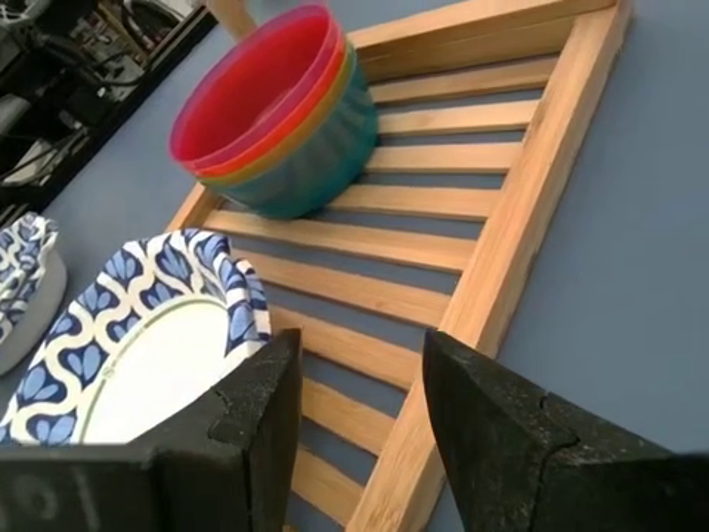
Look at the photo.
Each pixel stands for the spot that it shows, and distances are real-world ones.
Tell me how far it is between the spot at pixel [454, 129] and the spot at pixel [703, 92]. Reply in plain English. Best guess: 4.1 in.
From this vantage point, how far off is the spot at pixel [466, 209]? Reply in plain English. The depth is 8.7 in.
Estimate the distance between the camera and the spot at pixel [703, 92]. Reply in plain English. It's 8.2 in away.
Of the spot at pixel [83, 303] and the spot at pixel [279, 133], is the latter farther from the camera? Return a boolean. False
From this vantage point, how far off is the spot at pixel [454, 129]? Reply in plain English. About 10.1 in from the camera.
Depth to the spot at pixel [290, 40], please. Reply in plain English. 11.5 in from the camera.
What distance separates the spot at pixel [375, 50] from the camera? Reply in plain English. It's about 11.9 in away.
